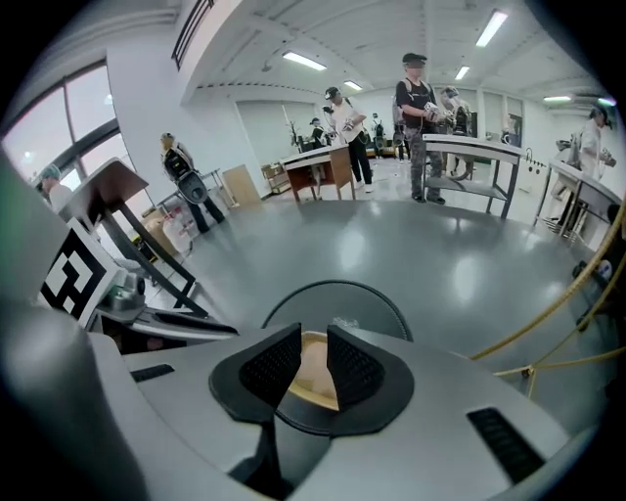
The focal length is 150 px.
Q1. In this picture, how far from the camera is the spot at [290, 143]? Use a full sentence.
A1. Seen from the camera, the spot at [290, 143] lies at a depth of 12.7 feet.

Q2. What is the range offset of the spot at [209, 136] behind the spot at [195, 185]? Use a full sentence.
A2. In this image, the spot at [209, 136] is behind the spot at [195, 185] by roughly 2.2 feet.

Q3. The spot at [239, 137] or the spot at [219, 319], farther from camera? Use a full sentence.
A3. Of the spot at [239, 137] and the spot at [219, 319], the camera is farther from the spot at [239, 137].

Q4. What's the depth of the spot at [364, 148] in this frame? Use a full sentence.
A4. Seen from the camera, the spot at [364, 148] lies at a depth of 5.8 feet.

Q5. Quick one: depth of the spot at [424, 330]? Use a full sentence.
A5. The camera is separated from the spot at [424, 330] by 1.2 feet.

Q6. Estimate the real-world distance between the spot at [290, 143] and the spot at [209, 136]. Use a full sentence.
A6. Going straight from the spot at [290, 143] to the spot at [209, 136] covers 8.0 feet.

